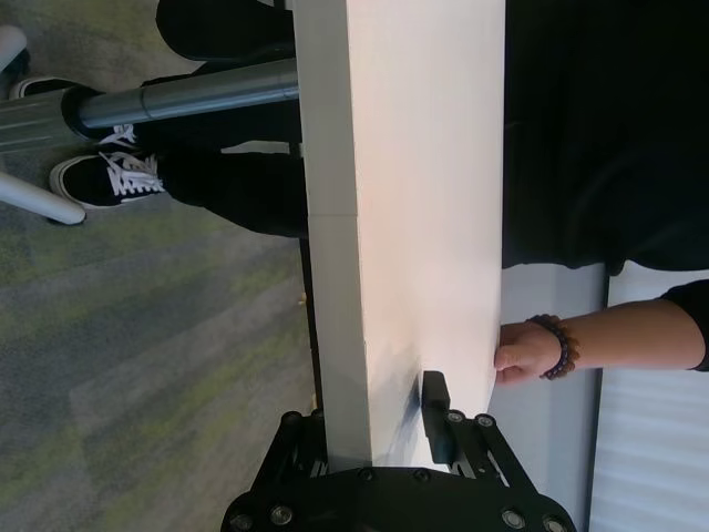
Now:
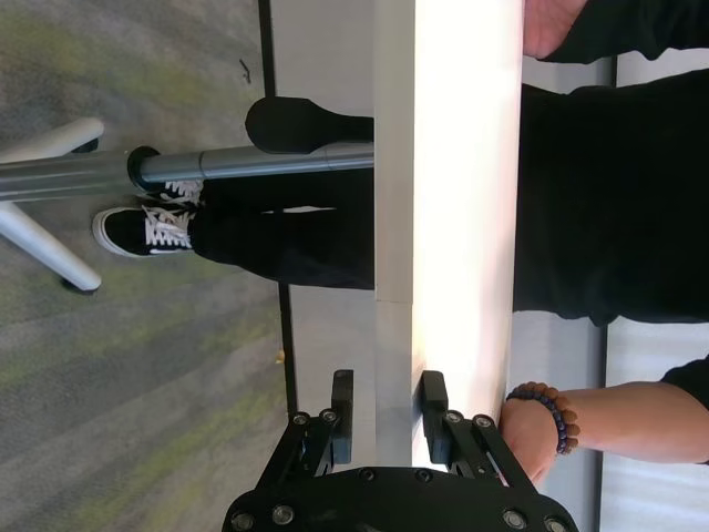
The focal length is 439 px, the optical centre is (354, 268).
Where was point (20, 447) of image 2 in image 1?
[91, 372]
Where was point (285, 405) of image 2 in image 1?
[308, 342]
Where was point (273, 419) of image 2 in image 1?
[297, 355]
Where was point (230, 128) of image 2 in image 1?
hidden
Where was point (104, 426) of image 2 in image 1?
[156, 357]
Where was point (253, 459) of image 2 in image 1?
[282, 390]
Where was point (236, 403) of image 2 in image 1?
[265, 340]
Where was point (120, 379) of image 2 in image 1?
[165, 317]
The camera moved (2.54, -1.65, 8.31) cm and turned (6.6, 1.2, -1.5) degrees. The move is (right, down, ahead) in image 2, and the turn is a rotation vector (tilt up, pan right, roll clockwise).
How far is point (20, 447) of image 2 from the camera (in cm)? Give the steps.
Same point in image 1: (91, 372)
Lens distortion: small
With the camera's turn undone = (91, 372) rotated by (-6.6, -1.2, 1.5) degrees = (66, 421)
Parallax in x = 66 - 20 = 46 px
Pixels from centre = 66 - 354 = -288 px
Depth = (focal length · move right - pixels from centre · move ahead) / parallax = (439 · 2.54 - (-288) · 8.31) / 46 = (1115.06 - (-2393.28)) / 46 = 3508.34 / 46 = 76.3 cm
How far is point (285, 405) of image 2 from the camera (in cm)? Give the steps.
Same point in image 1: (308, 342)
Lens distortion: small
With the camera's turn undone = (308, 342) rotated by (-6.6, -1.2, 1.5) degrees = (295, 394)
Parallax in y = 394 - 405 = -11 px
Pixels from centre = 394 - 268 = 126 px
Depth = (focal length · move down - pixels from centre · move ahead) / parallax = (439 · (-1.65) - 126 · 8.31) / (-11) = (-724.35 - 1047.06) / (-11) = -1771.41 / (-11) = 161.0 cm
